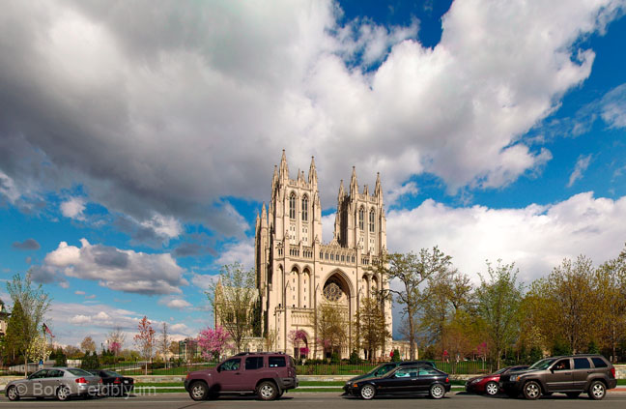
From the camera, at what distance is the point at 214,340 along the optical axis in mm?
62812

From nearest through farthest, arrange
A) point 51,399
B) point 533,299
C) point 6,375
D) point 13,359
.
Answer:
point 51,399 → point 6,375 → point 533,299 → point 13,359

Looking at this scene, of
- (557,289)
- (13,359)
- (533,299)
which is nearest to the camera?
(557,289)

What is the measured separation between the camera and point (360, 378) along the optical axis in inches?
789

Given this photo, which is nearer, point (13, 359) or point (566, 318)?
point (566, 318)

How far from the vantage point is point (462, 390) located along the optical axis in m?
24.2

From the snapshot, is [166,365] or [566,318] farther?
[166,365]

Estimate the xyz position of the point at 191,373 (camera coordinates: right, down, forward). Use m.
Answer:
(-4.92, 6.87, 18.80)

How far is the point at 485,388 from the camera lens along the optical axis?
2152 centimetres

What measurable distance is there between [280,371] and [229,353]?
63.0 metres

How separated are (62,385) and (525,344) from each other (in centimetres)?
4917

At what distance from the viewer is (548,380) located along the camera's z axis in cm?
1892

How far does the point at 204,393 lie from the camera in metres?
18.5

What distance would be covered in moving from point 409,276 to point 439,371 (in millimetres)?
19017

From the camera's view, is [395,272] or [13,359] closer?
[395,272]

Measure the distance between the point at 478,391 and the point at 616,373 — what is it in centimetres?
1549

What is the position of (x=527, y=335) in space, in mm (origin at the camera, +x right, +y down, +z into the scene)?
(22731, 13894, 48938)

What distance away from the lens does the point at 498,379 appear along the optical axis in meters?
21.4

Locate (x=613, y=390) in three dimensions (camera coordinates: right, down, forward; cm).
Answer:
(1463, 902, 2250)

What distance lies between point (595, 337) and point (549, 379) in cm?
2427

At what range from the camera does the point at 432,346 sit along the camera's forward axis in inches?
2124

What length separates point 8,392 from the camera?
2036cm

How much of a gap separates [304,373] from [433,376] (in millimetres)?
13907
